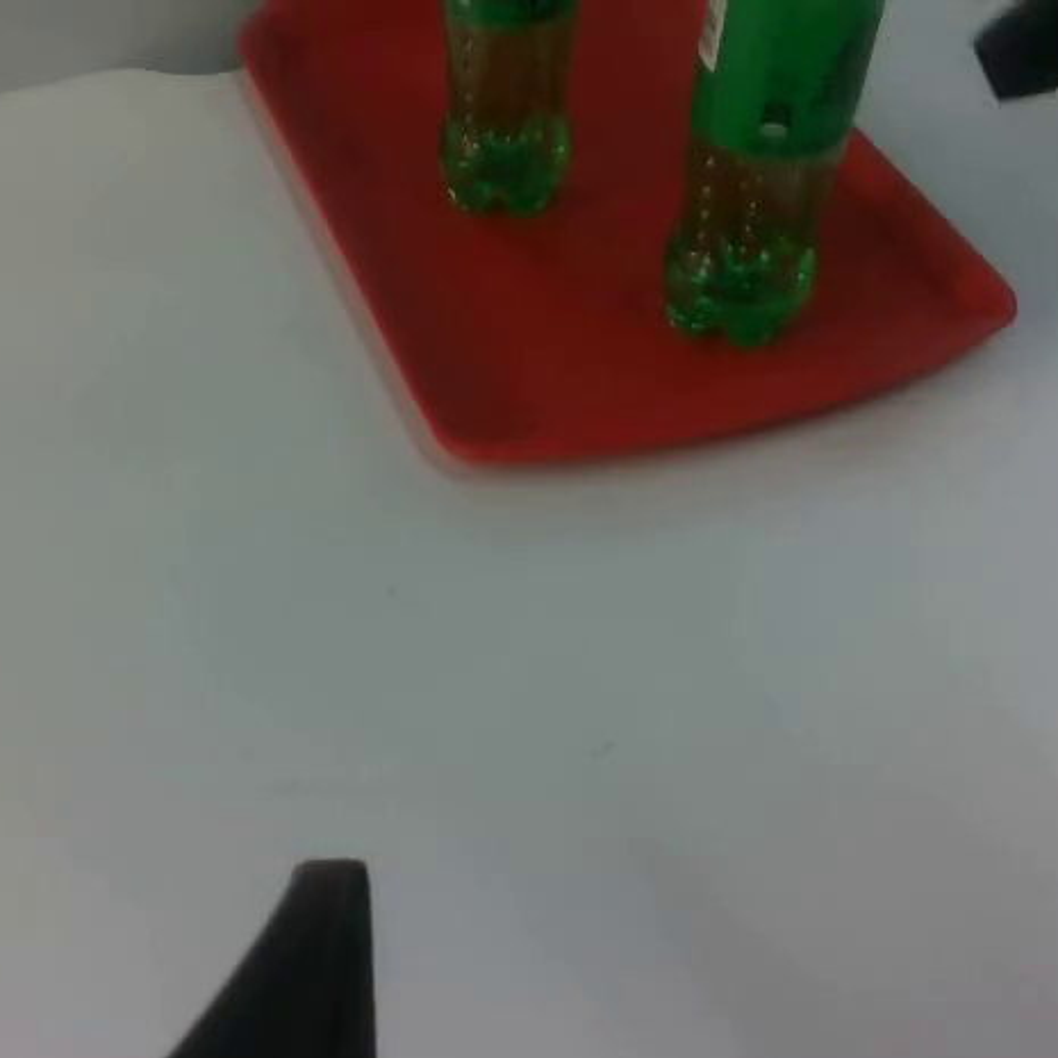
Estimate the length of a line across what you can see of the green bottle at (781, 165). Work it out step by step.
True size ≈ 5.4 cm
Opposite edges: (691, 145), (833, 177)
Apparent size = sqrt((833 - 691)^2 + (177 - 145)^2) = 146 px
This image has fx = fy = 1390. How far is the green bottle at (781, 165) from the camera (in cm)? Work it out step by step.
Distance from the camera = focal length * true size / apparent size = 1390 * 5.4 / 146 = 51.4 cm
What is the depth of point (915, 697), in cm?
47.4
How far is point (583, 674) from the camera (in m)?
0.48
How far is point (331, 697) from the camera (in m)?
0.47
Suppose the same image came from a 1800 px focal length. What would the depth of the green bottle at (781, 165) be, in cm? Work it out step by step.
Distance from the camera = focal length * true size / apparent size = 1800 * 5.4 / 146 = 66.6 cm
